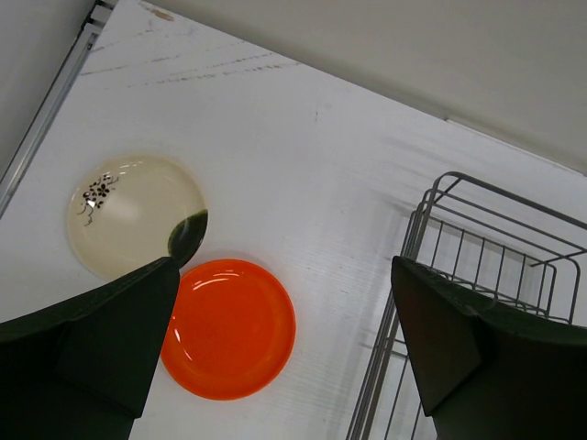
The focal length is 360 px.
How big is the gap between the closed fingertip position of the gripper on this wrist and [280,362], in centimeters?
28.7

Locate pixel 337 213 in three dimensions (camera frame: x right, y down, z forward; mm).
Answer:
(53, -15, 455)

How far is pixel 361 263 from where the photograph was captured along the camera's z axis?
448mm

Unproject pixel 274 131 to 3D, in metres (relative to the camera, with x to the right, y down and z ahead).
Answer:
(-0.028, -0.120, 0.462)

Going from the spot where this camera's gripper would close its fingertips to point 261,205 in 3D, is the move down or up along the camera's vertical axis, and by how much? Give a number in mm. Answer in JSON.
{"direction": "up", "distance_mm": 40}

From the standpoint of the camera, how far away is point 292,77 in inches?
18.88

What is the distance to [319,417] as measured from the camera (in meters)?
0.41

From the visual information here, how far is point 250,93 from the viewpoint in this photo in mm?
467

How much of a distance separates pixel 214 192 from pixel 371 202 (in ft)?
0.65

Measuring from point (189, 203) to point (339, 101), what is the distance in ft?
0.79

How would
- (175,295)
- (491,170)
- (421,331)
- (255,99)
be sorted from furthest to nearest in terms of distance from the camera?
(491,170) > (255,99) > (175,295) > (421,331)

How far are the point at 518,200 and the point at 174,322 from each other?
0.39 m

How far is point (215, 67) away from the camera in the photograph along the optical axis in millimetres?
466

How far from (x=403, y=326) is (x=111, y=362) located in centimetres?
9.6

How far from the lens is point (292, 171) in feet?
1.50

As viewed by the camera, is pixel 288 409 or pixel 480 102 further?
pixel 480 102

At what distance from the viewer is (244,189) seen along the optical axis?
1.451ft

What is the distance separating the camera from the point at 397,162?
0.48 meters

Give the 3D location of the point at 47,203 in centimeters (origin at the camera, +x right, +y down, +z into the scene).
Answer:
(-28.3, -2.5, 40.4)

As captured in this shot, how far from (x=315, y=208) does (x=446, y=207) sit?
0.589 feet

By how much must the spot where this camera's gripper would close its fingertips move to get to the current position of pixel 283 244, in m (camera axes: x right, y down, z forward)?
(-0.009, 0.007, 0.288)

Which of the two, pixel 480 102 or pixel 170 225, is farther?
pixel 480 102

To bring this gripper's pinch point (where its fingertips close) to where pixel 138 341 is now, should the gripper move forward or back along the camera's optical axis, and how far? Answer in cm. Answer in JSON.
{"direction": "back", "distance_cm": 3.8}

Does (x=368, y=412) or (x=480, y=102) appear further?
(x=480, y=102)

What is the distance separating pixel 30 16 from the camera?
0.41 metres

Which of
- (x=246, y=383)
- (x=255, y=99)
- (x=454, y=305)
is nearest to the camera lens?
(x=454, y=305)

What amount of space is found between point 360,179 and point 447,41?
0.18 m
